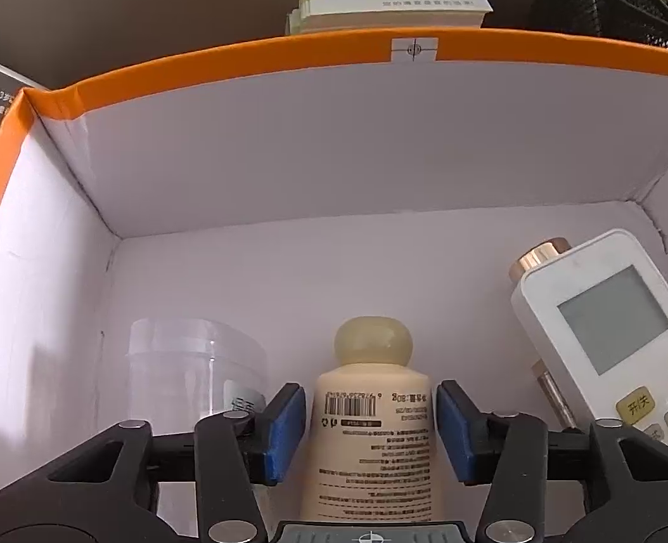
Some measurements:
Tell me the distance from the viewpoint to the surface at (399, 408).
A: 305 mm
B: 144 mm
Answer: B
Estimate how far from the lens the surface at (229, 77) is.
A: 87 mm
B: 143 mm
C: 33 mm
D: 53 mm
Answer: B
Give me the depth of the surface at (613, 191).
A: 352 mm
B: 209 mm
Answer: B
What's the camera depth reading for the surface at (133, 280)?
A: 215 mm
B: 136 mm
C: 86 mm
Answer: A
Which one's nearer, the surface at (80, 487) or the surface at (96, 214)?
A: the surface at (96, 214)
B: the surface at (80, 487)
Answer: B
